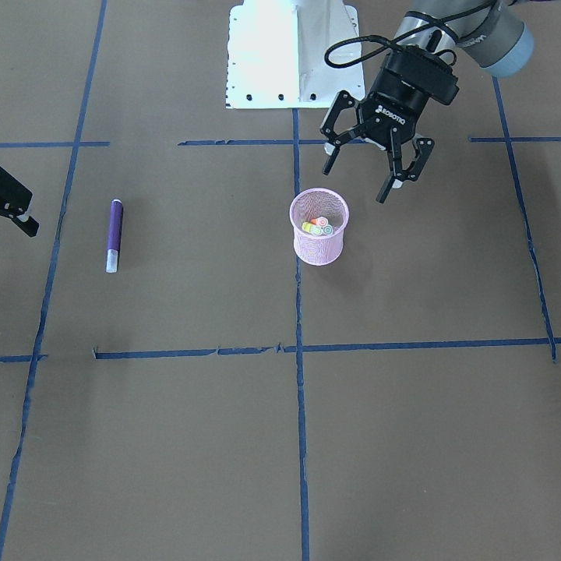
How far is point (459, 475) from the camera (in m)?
0.768
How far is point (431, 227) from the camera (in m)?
0.931
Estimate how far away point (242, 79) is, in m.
1.031
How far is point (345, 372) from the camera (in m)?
0.819
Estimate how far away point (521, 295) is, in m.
0.886
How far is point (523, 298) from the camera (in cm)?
88.5
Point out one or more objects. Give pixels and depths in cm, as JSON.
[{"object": "purple highlighter pen", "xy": [116, 216], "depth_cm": 90.9}]
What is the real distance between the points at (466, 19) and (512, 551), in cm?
69.4
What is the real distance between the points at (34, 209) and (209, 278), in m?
0.330
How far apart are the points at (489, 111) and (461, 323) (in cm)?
45.3
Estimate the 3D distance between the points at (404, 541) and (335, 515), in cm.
10.0
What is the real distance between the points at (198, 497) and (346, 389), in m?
0.255
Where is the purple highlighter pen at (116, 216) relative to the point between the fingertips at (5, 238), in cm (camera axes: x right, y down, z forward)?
6.1, -5.5, 20.7
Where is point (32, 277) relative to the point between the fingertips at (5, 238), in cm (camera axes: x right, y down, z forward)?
-5.6, 5.0, 16.2
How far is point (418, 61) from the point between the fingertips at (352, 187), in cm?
18.3
